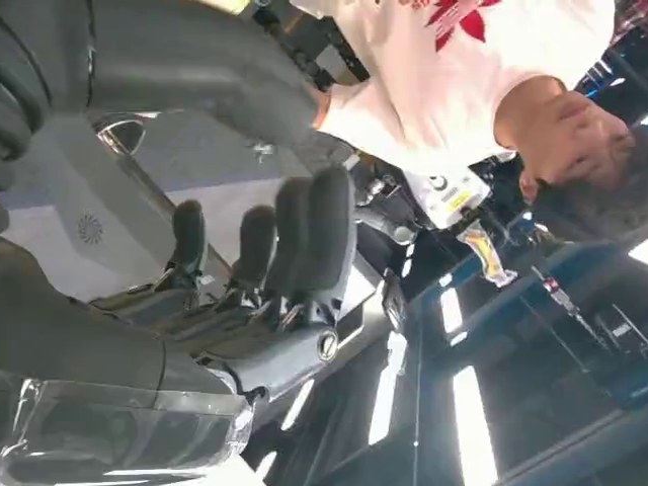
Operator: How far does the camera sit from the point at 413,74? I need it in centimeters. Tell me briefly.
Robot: I'd estimate 81.5 centimeters.
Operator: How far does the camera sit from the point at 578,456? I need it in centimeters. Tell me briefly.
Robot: I'd estimate 220.7 centimeters.
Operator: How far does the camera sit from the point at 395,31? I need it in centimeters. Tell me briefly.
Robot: I'd estimate 82.3 centimeters.
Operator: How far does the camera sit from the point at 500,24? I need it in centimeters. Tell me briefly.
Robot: I'd estimate 77.7 centimeters.
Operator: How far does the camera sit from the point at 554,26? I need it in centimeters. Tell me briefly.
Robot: I'd estimate 76.9 centimeters.
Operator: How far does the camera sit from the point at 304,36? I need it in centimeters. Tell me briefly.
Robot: I'd estimate 230.5 centimeters.
